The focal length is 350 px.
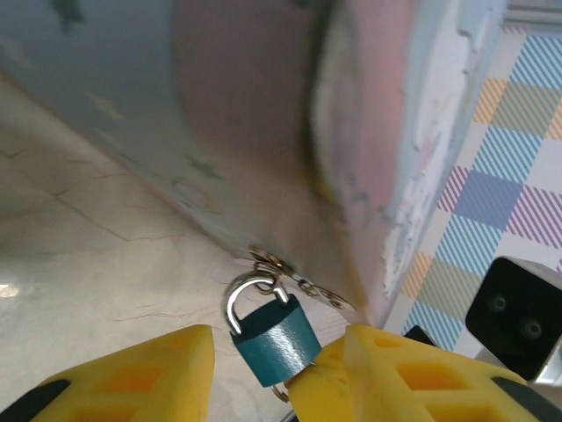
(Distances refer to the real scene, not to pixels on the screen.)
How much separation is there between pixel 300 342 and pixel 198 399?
0.045 metres

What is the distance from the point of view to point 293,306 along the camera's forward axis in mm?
114

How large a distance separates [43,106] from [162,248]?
66mm

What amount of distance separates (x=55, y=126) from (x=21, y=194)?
0.019 m

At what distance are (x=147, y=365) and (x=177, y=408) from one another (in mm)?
12

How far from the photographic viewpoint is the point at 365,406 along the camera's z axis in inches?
2.94

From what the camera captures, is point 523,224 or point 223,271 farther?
point 523,224

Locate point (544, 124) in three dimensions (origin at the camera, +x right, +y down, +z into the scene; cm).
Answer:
(47.4, -15.4, 60.1)

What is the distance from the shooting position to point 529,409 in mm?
55

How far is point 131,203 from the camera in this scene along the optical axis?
11.2 cm

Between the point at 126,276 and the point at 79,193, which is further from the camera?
the point at 126,276

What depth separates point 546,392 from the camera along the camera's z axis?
13.3cm

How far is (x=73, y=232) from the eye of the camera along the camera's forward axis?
9.8cm

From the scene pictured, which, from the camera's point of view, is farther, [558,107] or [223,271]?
[558,107]

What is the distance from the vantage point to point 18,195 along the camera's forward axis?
0.083 meters

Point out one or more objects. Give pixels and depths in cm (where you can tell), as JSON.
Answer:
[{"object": "light-blue cartoon tin", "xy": [263, 105]}, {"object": "small teal padlock", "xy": [272, 339], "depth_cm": 10.8}]

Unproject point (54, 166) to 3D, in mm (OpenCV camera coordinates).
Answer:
(-56, -12, 87)

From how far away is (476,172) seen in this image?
2.083 feet
